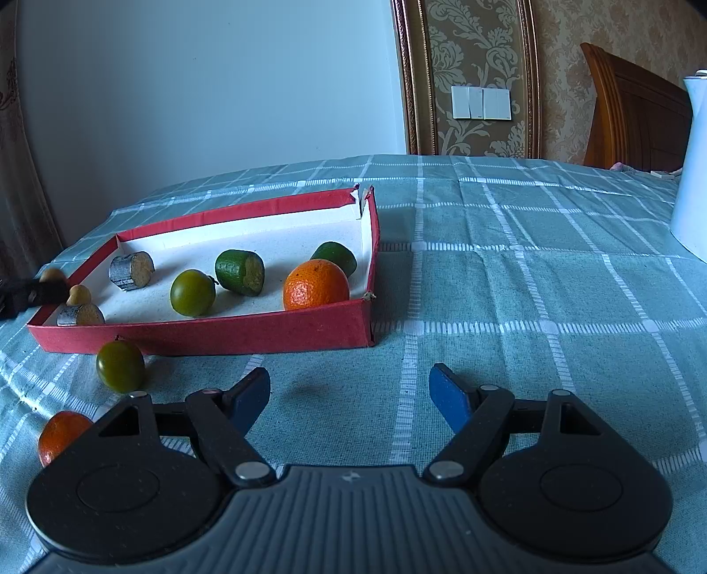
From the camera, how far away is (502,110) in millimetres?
694

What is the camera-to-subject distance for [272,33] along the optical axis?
2.039 ft

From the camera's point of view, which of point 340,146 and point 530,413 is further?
point 340,146

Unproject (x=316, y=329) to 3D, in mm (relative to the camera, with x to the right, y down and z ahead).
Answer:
(-18, 18, 175)

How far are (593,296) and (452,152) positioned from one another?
681mm

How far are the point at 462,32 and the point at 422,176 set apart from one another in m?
0.519

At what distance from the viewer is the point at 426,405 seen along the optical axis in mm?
148

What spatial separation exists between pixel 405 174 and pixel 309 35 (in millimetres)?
532

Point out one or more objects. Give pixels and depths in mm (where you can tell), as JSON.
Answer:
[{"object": "green fruit", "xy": [120, 367], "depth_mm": 158}, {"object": "orange", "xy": [62, 435]}, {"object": "green checked tablecloth", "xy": [530, 287], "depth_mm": 210}, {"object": "box", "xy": [199, 331], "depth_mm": 175}, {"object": "tall white jug", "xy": [692, 168]}, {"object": "wooden headboard", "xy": [636, 111]}]

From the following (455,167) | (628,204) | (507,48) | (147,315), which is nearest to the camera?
(147,315)

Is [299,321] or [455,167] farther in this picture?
[455,167]

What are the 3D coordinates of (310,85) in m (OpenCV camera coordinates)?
(-0.100, -0.531, 0.713)

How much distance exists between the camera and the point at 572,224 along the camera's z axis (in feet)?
0.945

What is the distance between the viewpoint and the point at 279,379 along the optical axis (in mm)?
172

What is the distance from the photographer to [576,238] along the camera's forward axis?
0.262 meters

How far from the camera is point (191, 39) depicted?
597 millimetres

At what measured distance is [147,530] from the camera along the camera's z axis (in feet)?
0.114

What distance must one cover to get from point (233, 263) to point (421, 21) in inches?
29.40
